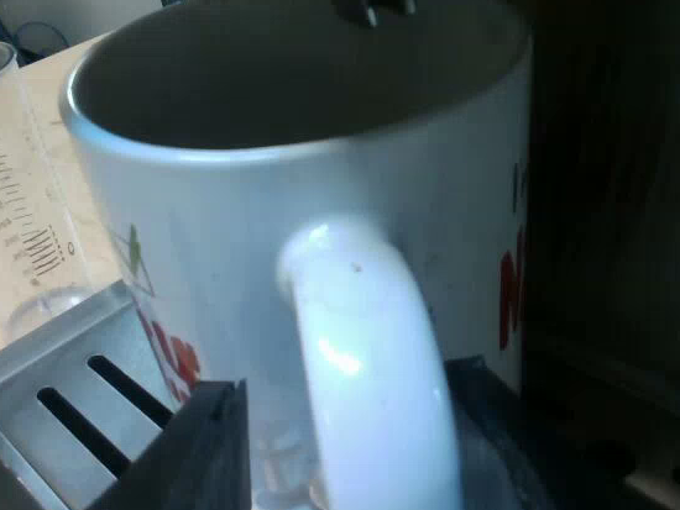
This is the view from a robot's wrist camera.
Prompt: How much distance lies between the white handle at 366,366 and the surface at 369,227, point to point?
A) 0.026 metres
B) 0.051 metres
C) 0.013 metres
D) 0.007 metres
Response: A

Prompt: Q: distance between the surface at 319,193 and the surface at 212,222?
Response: 0.016 metres.

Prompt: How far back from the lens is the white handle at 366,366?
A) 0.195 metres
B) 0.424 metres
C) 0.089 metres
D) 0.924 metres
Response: C

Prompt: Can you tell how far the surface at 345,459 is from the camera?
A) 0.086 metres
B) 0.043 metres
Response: A

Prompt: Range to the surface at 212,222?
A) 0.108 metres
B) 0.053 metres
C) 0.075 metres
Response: A

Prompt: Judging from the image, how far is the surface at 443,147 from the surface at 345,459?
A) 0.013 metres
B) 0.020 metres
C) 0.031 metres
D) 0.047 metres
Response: D

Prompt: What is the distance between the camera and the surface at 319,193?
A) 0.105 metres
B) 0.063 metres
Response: A

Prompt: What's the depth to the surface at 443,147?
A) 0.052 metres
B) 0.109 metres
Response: B

